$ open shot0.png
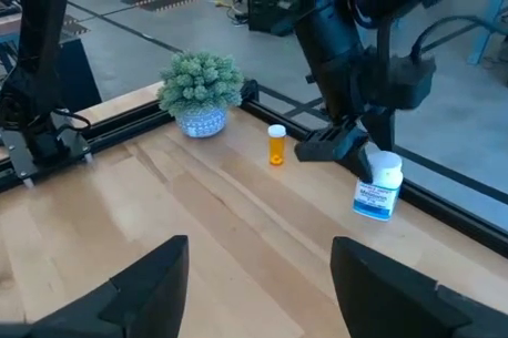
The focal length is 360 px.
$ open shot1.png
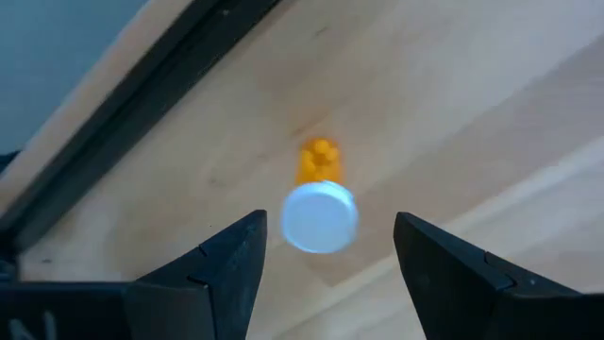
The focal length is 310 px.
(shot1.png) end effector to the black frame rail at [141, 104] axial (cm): 5.8
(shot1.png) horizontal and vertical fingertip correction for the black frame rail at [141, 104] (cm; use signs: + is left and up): [+9.2, +3.5]
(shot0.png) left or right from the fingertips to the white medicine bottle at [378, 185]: right
